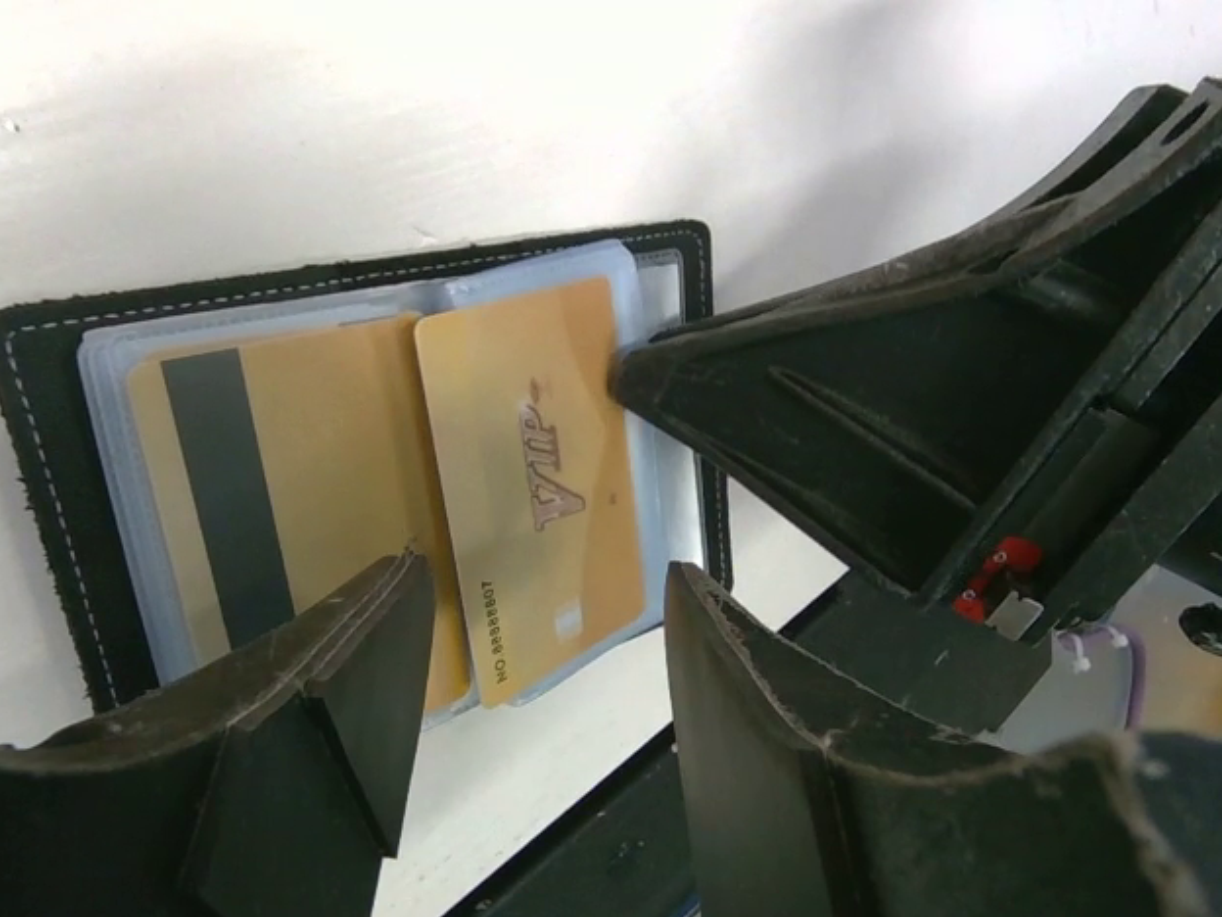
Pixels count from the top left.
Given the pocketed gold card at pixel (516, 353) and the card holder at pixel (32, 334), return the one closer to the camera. the card holder
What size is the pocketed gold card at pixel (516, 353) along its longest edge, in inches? 3.4 inches
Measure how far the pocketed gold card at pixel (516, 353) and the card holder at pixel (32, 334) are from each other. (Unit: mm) 88 millimetres
